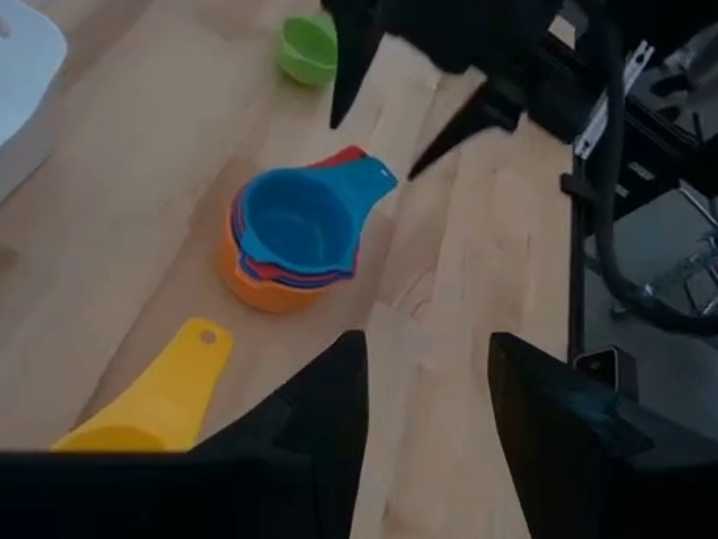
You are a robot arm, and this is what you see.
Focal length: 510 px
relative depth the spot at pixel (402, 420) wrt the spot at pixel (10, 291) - 80 mm
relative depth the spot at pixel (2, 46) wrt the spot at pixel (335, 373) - 209 mm
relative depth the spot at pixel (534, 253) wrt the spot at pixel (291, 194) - 186 mm
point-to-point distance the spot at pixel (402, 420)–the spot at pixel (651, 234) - 2432 mm
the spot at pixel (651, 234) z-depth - 2355 mm
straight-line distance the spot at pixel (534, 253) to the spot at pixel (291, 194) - 294 mm
